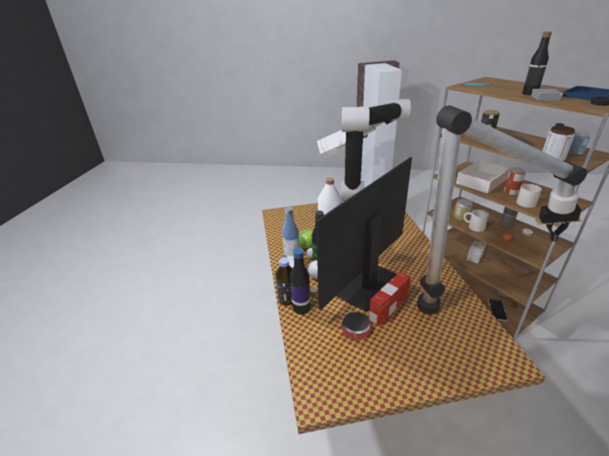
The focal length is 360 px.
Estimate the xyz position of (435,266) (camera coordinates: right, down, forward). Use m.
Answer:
(0.378, 0.111, 1.033)

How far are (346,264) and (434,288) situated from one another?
0.268m

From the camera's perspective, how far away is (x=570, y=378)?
1677mm

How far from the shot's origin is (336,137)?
1.809 meters

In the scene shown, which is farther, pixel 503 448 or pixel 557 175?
pixel 503 448

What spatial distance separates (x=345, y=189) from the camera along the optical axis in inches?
61.95

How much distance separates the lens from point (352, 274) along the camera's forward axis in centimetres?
114.2

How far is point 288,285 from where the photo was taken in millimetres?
1137

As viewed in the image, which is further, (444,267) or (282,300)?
(444,267)

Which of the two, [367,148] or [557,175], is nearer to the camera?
[557,175]

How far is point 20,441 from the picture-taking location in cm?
154.1

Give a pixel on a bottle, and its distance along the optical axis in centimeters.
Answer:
(300, 284), 107.8 centimeters

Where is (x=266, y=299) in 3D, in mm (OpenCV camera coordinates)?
(-237, 438, 2208)

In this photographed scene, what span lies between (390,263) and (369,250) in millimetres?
257

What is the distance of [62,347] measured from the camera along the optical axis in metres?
1.959

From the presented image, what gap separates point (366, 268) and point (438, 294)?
0.232 meters

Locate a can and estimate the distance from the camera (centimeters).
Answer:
[355,325], 105.5 centimeters

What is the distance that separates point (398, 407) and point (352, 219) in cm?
49.5

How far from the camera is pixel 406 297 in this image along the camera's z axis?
46.59 inches

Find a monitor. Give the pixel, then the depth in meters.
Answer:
[361,239], 1.103 meters
